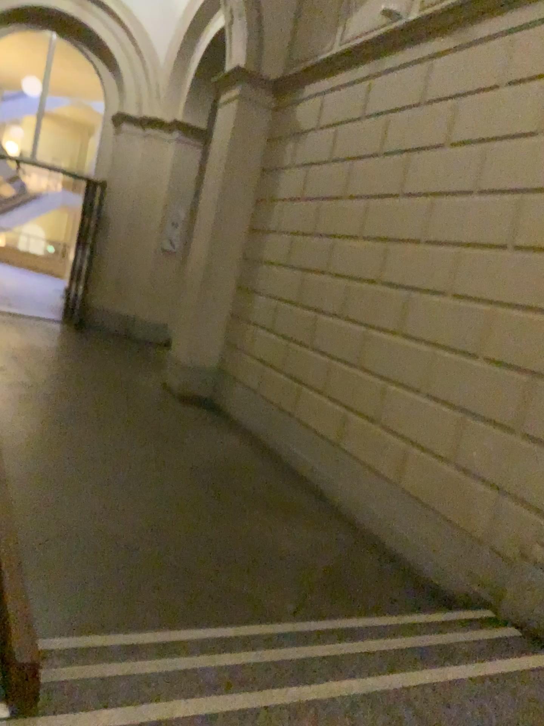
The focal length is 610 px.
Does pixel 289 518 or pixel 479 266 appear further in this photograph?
pixel 289 518

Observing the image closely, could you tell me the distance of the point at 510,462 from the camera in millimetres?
2777

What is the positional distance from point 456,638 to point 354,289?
2.44 m

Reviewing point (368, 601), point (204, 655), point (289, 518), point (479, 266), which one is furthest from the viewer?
point (289, 518)

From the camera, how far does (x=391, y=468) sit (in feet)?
11.6

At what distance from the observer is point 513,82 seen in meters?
3.07

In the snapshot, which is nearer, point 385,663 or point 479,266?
point 385,663

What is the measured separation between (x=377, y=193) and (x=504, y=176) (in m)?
1.09

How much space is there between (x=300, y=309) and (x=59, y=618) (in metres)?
3.02

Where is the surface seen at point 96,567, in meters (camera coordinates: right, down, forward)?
(-0.74, 0.90, 2.58)

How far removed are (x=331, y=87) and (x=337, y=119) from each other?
0.33 m

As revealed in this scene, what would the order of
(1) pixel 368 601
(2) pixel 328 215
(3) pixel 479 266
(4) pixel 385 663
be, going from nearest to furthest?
(4) pixel 385 663
(1) pixel 368 601
(3) pixel 479 266
(2) pixel 328 215

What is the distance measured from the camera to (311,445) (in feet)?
14.1

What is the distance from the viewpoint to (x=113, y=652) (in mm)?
1803

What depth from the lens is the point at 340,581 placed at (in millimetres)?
2959

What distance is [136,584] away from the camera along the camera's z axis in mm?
2506

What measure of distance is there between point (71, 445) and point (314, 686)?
2.85 metres

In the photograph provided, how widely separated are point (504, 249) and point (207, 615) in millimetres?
2160

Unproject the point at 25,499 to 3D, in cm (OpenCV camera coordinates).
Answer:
(-123, 72, 306)

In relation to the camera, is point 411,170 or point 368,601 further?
point 411,170

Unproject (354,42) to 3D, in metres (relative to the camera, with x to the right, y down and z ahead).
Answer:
(0.61, -2.30, 4.49)

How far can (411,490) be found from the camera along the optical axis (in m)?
3.36

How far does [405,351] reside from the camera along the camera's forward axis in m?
3.55
